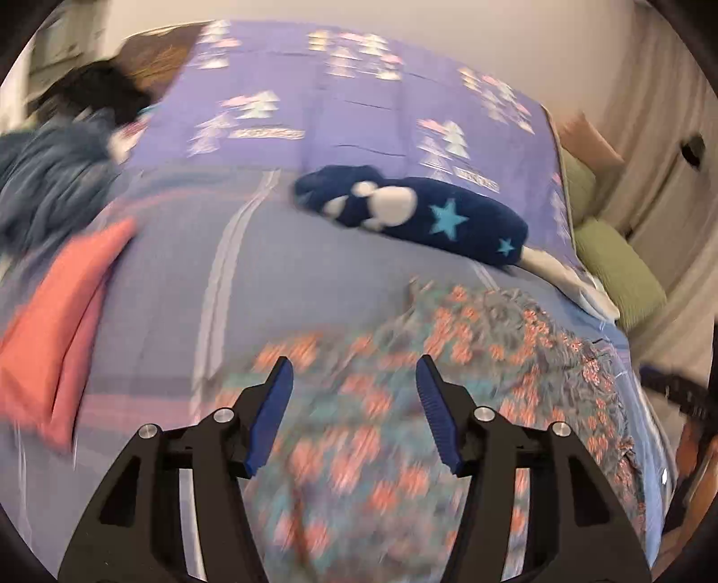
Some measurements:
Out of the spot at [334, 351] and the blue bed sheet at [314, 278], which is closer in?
The nearer one is the spot at [334, 351].
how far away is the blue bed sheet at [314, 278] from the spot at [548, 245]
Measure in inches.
Straight line: 33.7 inches.
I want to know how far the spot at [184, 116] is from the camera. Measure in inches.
21.4 inches from the camera.
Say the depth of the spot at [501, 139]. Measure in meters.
That's 0.790 meters.
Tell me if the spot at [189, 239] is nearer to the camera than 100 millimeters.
no
